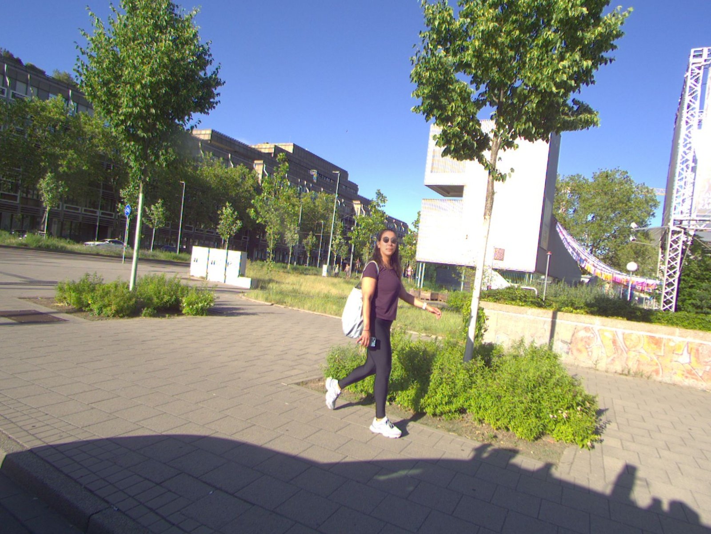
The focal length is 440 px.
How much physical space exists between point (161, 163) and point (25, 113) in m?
53.6

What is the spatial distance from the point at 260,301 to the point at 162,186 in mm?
56759

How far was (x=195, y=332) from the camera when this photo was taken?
7.33 meters

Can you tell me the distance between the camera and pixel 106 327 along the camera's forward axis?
7.08 meters

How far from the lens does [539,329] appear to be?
839cm

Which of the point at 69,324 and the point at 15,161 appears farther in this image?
the point at 15,161

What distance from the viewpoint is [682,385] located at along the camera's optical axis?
23.2 feet

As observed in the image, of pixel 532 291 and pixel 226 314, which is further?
pixel 532 291

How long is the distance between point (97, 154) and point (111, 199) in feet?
46.5

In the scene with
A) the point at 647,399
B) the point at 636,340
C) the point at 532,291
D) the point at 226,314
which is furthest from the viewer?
the point at 532,291

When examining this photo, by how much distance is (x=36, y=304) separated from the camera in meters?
8.80

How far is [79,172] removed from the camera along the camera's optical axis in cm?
5278

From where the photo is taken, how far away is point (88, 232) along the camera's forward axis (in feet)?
232

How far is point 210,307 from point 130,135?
3620 mm

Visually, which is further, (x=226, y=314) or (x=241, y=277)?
(x=241, y=277)

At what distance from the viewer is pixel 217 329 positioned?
7.78 meters

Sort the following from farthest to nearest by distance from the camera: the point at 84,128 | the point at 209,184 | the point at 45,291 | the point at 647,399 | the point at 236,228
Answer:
the point at 209,184 → the point at 84,128 → the point at 236,228 → the point at 45,291 → the point at 647,399

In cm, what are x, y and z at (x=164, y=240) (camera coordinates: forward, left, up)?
(7895, 3341, 443)

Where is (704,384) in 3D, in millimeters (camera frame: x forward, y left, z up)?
(6919, -5784, -1878)

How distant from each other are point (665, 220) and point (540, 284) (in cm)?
500

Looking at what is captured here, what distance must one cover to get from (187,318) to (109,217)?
69.9 meters

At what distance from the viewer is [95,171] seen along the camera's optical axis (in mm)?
58251

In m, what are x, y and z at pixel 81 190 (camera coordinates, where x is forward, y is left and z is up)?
(54.94, 32.91, 8.83)
